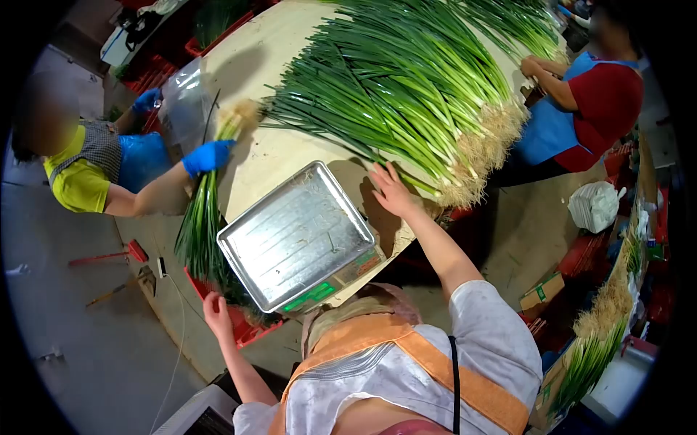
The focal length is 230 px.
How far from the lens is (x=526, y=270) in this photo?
1308mm

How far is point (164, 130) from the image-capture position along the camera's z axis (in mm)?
725

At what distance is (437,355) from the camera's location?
0.666 ft

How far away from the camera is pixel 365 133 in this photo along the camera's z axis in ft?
2.037

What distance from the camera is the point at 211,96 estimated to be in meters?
0.702

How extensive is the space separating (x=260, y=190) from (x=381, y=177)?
0.360 metres

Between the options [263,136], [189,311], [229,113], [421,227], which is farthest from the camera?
[189,311]

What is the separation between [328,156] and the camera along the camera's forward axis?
2.134 ft

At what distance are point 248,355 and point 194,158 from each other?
1681 millimetres

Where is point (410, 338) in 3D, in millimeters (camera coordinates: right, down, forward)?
(85, 156, 245)

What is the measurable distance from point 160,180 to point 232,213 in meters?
0.262

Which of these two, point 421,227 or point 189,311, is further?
point 189,311

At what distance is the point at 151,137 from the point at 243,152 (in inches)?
18.76

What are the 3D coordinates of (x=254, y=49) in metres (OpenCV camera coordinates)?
(-0.369, -0.689, 0.687)

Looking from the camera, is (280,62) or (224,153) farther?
(280,62)

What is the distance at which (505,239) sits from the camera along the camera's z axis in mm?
1353

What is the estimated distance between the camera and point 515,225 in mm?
1352

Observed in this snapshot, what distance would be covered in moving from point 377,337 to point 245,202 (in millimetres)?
562

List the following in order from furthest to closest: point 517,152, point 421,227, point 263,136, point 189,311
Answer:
point 189,311
point 517,152
point 263,136
point 421,227

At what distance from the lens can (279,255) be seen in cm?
52.4

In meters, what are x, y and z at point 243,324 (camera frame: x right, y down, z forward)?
(-0.627, 0.681, 1.187)

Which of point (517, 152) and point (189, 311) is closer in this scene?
point (517, 152)

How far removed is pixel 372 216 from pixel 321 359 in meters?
0.435
